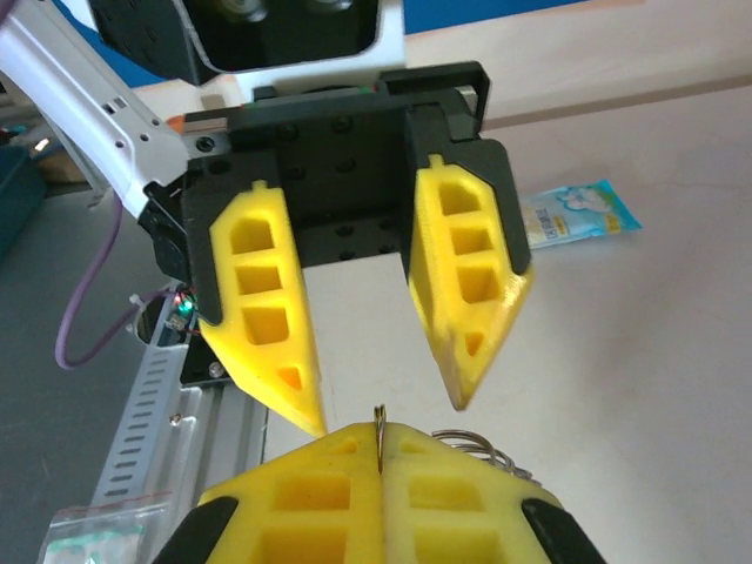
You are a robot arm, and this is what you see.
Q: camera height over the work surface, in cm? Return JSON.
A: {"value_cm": 32.2}
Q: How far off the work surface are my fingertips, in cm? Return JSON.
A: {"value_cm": 23.3}
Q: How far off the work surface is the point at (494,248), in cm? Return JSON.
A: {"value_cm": 23.8}
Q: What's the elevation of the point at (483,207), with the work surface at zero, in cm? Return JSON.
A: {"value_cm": 24.4}
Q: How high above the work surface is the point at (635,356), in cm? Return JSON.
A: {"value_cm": 0.0}
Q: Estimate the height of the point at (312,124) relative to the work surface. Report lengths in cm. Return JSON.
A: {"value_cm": 26.3}
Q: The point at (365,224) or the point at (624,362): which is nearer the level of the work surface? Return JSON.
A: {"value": "point at (624,362)"}
